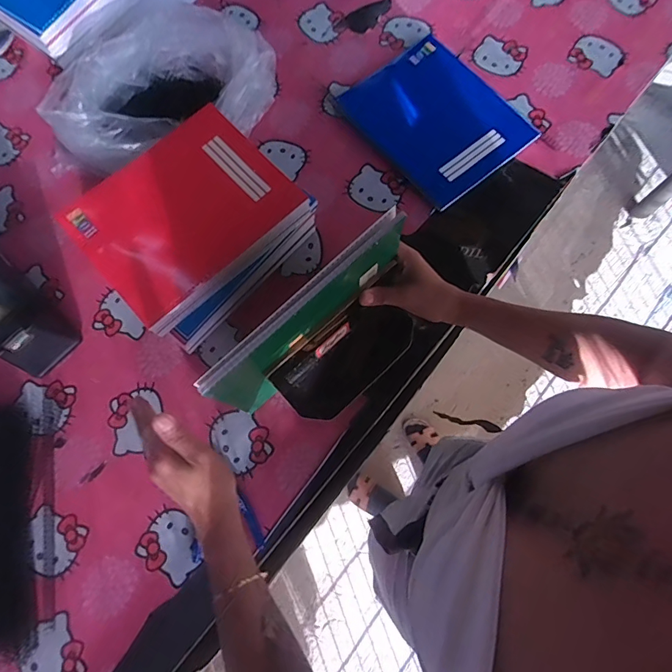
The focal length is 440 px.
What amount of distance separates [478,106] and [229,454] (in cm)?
63.7

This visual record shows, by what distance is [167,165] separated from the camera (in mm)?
565

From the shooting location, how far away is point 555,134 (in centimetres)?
69.1

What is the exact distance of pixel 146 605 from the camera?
1.695 ft

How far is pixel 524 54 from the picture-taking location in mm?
738

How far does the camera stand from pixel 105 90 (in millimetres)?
627

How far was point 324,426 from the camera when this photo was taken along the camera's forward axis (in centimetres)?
56.5

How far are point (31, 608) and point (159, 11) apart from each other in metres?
0.81

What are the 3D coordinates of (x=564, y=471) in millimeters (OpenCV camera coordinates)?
(145, 86, 278)

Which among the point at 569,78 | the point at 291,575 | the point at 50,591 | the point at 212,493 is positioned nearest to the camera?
the point at 212,493

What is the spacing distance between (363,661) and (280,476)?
106.8 cm

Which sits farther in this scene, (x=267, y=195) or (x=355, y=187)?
(x=355, y=187)

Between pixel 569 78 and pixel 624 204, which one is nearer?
pixel 569 78

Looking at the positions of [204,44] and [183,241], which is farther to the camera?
[204,44]

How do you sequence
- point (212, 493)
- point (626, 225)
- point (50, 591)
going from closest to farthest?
point (212, 493)
point (50, 591)
point (626, 225)

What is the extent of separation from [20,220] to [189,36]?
0.38 metres

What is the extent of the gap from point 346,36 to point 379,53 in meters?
0.07

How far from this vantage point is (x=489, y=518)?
29.5 centimetres

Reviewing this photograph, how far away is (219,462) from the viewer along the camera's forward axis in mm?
437

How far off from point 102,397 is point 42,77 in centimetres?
57.9

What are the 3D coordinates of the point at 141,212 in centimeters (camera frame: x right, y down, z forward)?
(-24.1, -15.2, 54.2)

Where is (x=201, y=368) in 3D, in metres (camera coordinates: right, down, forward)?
(-0.183, 0.044, 0.597)

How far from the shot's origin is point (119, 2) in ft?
2.19
